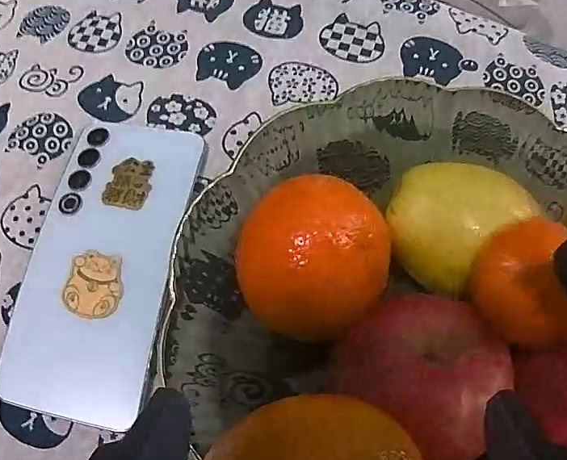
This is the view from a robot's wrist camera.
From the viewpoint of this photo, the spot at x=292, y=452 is 4.4 in away.
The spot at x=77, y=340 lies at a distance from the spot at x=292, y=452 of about 5.4 in.
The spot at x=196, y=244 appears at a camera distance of 8.7 in.
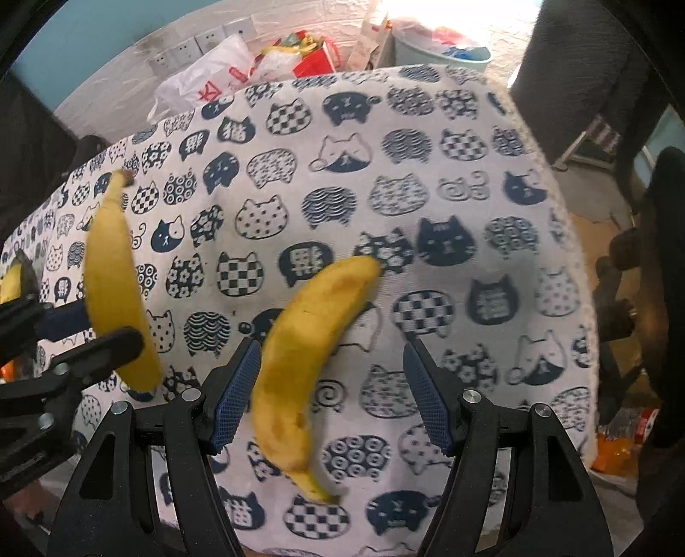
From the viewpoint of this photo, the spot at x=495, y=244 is 6.0 in away.
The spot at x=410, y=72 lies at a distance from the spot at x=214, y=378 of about 11.0 in.
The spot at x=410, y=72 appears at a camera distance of 7.4 in.
